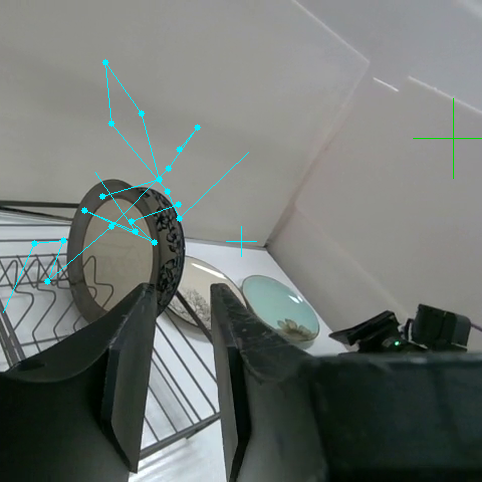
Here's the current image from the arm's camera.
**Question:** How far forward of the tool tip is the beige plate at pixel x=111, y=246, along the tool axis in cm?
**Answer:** 28.6 cm

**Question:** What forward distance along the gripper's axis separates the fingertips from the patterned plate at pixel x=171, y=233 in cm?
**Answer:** 25.5 cm

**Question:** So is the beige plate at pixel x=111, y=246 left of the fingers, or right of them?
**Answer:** left

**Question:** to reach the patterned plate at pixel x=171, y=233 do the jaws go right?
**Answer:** no

